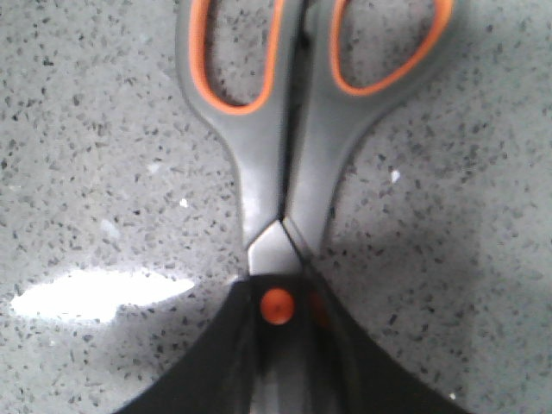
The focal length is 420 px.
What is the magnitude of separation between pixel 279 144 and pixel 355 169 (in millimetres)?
26

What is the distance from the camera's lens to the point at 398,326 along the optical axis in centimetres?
12.6

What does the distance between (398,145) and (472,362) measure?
0.223 ft

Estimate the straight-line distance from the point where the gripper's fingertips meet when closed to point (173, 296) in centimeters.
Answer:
3.4

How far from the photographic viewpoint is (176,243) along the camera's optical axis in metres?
0.127

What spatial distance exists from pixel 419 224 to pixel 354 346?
2.26 inches

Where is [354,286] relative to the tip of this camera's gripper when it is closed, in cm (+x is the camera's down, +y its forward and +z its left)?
(-0.5, 1.0, -2.1)

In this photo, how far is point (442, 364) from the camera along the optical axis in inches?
4.98

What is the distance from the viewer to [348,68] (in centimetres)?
12.4

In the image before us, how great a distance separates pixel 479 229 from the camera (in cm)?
12.6

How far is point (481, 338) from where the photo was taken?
0.127 metres

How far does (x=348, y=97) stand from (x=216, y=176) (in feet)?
0.145

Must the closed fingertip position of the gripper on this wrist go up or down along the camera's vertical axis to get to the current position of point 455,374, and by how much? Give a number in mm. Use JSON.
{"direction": "down", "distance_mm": 21}

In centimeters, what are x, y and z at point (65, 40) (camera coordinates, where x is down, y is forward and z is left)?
(-4.6, 12.6, 6.1)

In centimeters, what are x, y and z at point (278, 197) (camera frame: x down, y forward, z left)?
(0.0, 11.4, -0.1)

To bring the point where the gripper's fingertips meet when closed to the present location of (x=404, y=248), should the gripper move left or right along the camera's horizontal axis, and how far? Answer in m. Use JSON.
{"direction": "right", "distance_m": 0.036}

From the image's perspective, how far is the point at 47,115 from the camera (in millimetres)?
126

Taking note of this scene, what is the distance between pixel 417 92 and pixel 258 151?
51 millimetres

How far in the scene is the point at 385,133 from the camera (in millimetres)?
126

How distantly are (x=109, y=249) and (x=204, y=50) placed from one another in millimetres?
64

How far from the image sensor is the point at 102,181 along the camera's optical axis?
126 mm

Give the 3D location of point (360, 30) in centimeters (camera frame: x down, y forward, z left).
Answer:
(-4.8, 12.4, -2.5)
